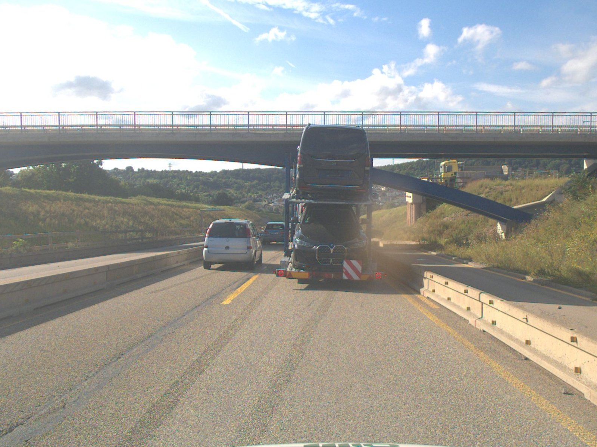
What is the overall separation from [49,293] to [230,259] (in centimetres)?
831

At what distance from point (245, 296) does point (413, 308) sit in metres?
3.63

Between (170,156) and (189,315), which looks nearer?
(189,315)

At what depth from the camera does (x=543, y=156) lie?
4623cm

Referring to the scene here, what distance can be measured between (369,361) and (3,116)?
3990cm

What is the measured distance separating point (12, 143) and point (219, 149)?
44.0ft

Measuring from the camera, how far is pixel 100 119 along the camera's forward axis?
3978 cm

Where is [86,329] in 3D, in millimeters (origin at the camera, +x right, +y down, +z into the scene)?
(-2975, 1417, 8585)

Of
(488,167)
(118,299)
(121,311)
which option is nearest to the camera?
(121,311)

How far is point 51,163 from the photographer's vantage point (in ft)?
157

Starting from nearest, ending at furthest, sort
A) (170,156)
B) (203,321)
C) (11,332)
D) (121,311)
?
(11,332) < (203,321) < (121,311) < (170,156)

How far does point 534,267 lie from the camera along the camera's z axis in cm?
1796

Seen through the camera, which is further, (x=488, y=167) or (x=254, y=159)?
(x=488, y=167)

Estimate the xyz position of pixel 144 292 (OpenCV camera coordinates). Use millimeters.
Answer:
(-3313, 1418, 13136)

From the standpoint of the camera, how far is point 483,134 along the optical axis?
38701 mm

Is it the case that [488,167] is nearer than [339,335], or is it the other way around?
[339,335]

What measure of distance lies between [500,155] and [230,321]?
1616 inches

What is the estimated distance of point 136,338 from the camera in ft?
26.1

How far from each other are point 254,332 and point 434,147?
115 ft

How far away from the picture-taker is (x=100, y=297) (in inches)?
483

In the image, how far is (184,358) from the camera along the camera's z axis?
6719 millimetres

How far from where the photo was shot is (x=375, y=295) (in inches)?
519

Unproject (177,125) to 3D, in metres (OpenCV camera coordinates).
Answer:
(-8.46, -6.53, 42.39)
